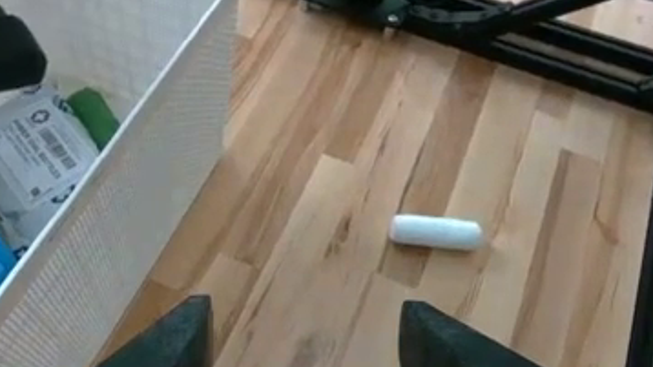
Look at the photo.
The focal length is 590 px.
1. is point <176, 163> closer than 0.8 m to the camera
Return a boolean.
True
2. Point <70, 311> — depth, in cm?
36 cm.
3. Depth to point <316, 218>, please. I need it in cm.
57 cm.
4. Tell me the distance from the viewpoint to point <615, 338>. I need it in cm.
54 cm.
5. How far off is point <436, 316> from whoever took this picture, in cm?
10 cm.
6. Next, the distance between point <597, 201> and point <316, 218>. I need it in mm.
283 mm.
